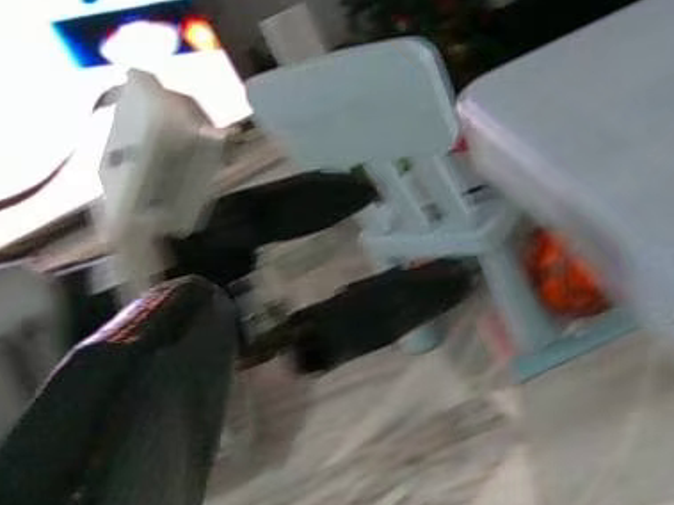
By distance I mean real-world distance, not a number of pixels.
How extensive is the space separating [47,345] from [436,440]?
1004 mm

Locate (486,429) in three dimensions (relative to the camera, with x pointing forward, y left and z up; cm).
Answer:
(113.2, -24.0, -28.6)

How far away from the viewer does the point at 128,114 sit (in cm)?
22.1

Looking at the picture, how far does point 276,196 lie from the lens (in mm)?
213

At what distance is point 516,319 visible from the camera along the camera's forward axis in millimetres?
1106

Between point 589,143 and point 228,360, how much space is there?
0.677 feet

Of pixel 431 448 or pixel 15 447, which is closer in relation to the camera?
pixel 15 447

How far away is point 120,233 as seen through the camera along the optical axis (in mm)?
203

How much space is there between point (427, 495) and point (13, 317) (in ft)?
3.12

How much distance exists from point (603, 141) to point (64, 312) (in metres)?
0.20

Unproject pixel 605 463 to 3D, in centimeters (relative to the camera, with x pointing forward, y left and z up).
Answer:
(97.1, -37.8, -29.9)

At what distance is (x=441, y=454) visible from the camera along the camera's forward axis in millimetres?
1140

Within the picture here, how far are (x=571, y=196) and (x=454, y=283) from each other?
0.176 ft

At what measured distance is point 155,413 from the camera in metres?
0.07

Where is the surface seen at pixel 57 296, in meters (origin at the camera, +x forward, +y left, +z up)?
(0.243, 0.090, -0.014)

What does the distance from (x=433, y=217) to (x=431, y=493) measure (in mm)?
431

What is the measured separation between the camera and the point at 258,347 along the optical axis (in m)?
0.23

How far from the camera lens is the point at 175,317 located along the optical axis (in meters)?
0.09

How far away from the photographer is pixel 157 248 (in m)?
0.21
